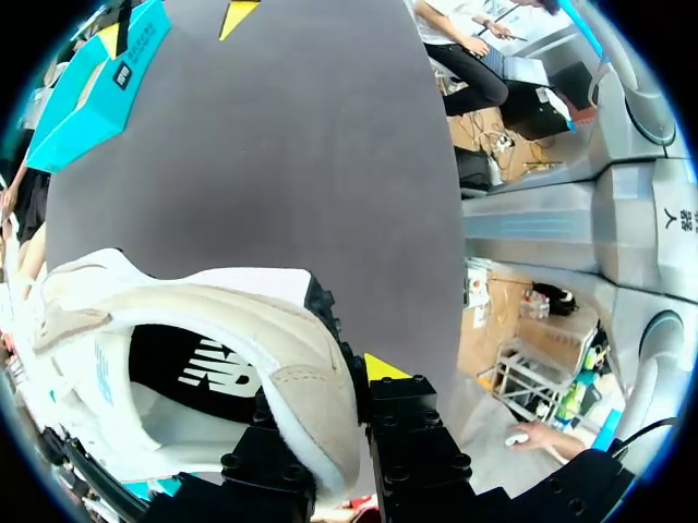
If I drew a straight line from the sneaker @ 196,316 to point 314,234, how long would it be? Tell me briefly.

I get 0.270 m.

Depth-wise, which is further back, the sneaker @ 196,316 or point 410,84? Tell me briefly.

Point 410,84 sits farther back.

How far does point 411,404 lie from the point of view of this shot? Tell me briefly.

Close to 0.070 m.

Is point 414,287 nearer the camera than point 508,339, or is it the reverse? Tell me briefly.

Point 414,287.

Less than 0.1 m between the lens and point 250,100?

no

